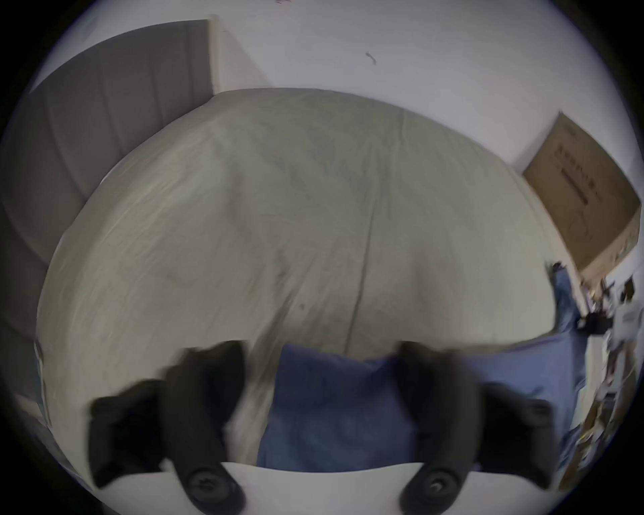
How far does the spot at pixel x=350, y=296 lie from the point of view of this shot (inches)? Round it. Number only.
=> 6
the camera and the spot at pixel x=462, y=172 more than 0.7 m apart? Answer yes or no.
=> No
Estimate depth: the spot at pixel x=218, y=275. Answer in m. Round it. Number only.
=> 0.14
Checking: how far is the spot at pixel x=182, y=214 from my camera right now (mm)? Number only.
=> 162
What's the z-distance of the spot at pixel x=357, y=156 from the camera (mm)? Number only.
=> 246
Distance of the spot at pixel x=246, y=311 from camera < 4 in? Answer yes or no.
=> No
